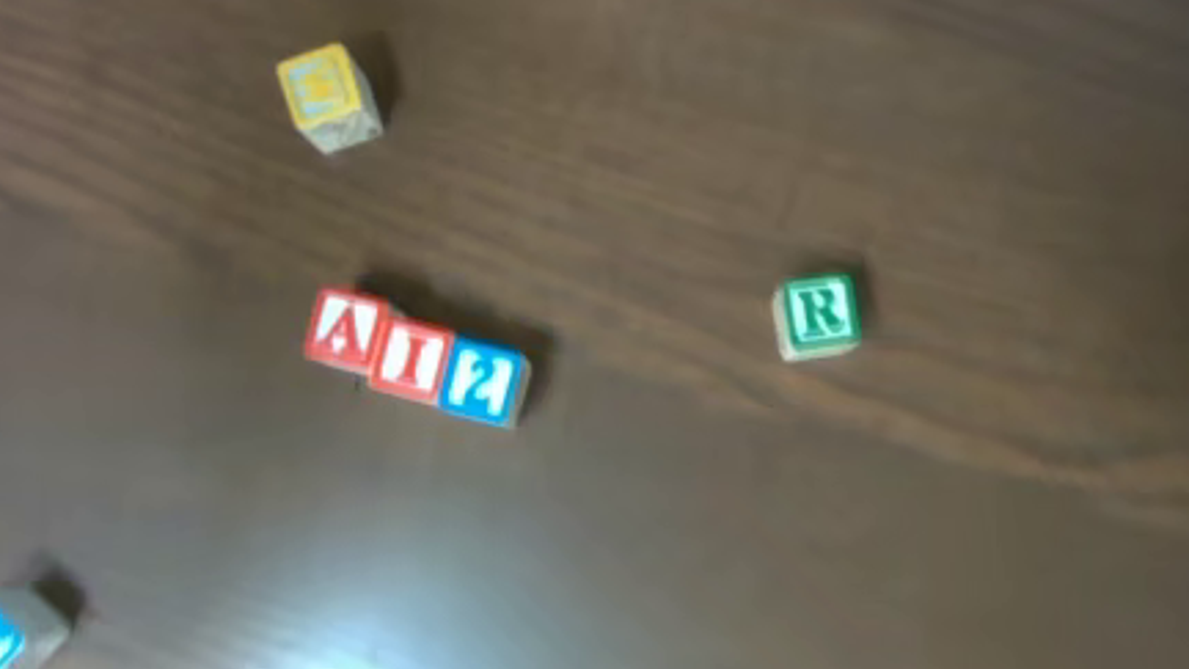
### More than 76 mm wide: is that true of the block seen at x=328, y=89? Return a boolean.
False

